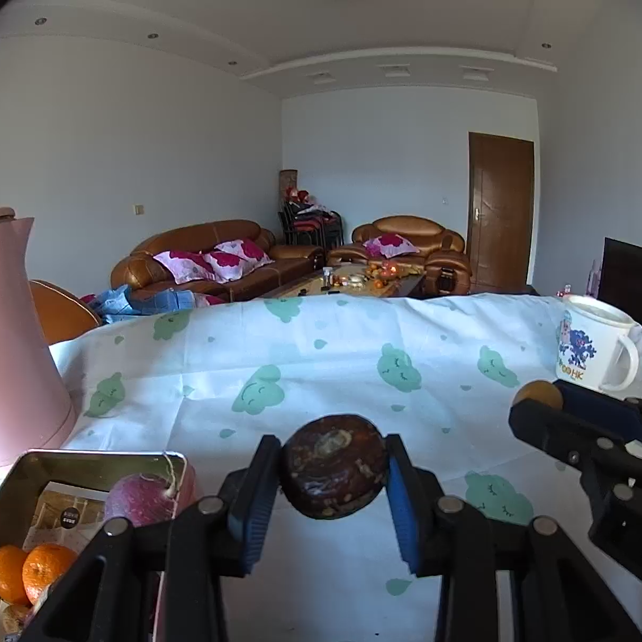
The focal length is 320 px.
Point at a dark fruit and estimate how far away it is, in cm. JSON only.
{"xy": [335, 462], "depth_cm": 9.8}
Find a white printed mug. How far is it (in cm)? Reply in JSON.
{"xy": [594, 331], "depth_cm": 26.1}
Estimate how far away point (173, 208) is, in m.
2.57
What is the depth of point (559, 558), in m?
0.05
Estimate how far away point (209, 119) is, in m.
2.62
